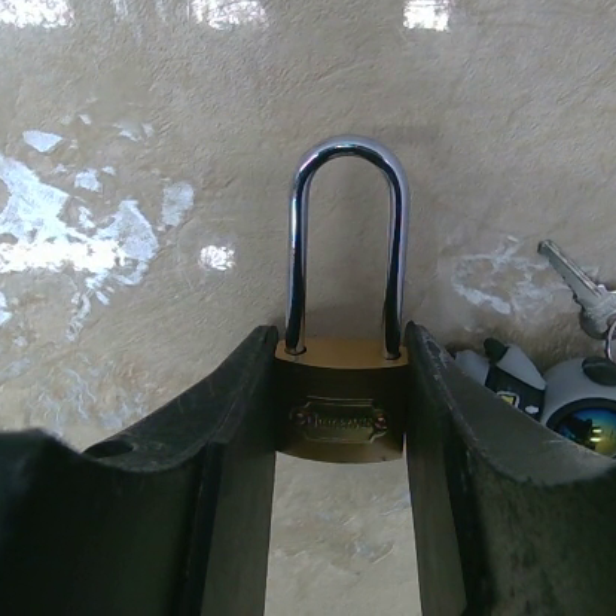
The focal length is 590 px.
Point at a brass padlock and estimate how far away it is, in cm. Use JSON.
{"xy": [341, 389], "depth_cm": 12.9}
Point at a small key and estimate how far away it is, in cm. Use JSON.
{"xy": [601, 307], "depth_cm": 15.1}
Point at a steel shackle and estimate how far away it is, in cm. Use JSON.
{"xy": [341, 146], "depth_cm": 12.5}
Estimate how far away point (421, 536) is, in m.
0.11
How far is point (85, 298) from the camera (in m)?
0.15
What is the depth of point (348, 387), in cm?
12.9
